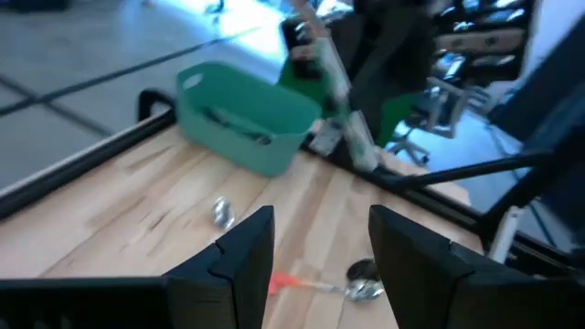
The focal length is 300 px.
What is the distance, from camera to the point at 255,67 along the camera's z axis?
325.8 cm

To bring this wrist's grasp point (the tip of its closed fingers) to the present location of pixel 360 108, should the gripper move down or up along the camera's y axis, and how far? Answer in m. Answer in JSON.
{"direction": "up", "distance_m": 0.056}

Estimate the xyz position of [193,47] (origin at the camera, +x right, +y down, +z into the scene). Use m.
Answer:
(-1.085, -1.280, 3.129)

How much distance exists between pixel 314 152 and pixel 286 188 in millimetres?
157

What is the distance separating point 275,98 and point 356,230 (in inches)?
13.28

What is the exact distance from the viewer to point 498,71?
0.678 ft

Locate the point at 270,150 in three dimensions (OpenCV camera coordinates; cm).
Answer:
(-4.7, -3.2, 54.5)

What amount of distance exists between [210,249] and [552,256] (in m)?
0.884

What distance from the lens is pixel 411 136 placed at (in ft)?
9.492

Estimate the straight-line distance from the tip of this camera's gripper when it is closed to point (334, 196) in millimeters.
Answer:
521

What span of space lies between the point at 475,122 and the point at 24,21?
5.169 meters

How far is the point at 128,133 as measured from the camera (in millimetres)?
547

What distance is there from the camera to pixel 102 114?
6.140 ft

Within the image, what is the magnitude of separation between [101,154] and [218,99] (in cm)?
28.4

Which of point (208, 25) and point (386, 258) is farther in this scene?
point (208, 25)

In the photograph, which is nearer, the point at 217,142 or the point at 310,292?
the point at 310,292

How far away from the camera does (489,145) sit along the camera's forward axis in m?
3.626

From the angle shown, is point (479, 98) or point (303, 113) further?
point (479, 98)

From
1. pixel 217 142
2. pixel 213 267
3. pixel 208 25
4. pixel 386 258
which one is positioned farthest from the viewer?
pixel 208 25

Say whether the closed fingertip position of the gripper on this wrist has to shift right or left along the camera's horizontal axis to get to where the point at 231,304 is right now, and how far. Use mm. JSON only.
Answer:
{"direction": "left", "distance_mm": 23}

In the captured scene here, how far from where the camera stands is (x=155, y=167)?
524 mm

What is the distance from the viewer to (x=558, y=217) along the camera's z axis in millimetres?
2748

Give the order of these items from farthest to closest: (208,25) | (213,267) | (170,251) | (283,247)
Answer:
(208,25), (283,247), (170,251), (213,267)

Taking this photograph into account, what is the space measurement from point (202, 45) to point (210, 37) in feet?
1.042

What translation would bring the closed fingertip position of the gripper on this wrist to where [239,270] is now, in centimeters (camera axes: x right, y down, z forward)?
(-2.2, 0.3, -4.7)

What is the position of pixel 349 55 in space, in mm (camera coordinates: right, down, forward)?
(38, -78, 205)

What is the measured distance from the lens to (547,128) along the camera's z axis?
137.95 inches
